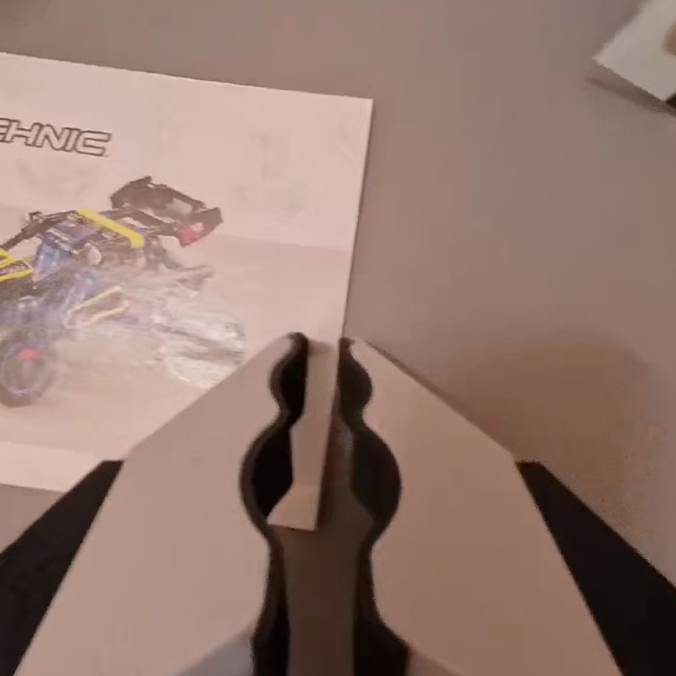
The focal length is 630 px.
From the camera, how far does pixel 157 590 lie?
7.2 cm

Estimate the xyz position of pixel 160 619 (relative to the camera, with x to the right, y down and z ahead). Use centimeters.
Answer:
(-2.1, 3.3, 6.9)

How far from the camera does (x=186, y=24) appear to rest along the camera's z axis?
0.16m

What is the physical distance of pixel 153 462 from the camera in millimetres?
94

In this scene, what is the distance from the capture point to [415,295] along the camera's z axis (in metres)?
0.16

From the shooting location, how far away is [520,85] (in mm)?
160

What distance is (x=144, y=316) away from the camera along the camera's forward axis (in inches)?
6.19

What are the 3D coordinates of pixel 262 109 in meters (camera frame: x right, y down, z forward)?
(-0.019, -0.054, 0.161)

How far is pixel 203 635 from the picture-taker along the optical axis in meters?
0.07

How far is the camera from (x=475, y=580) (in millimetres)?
75

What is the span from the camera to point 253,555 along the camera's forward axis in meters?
0.08
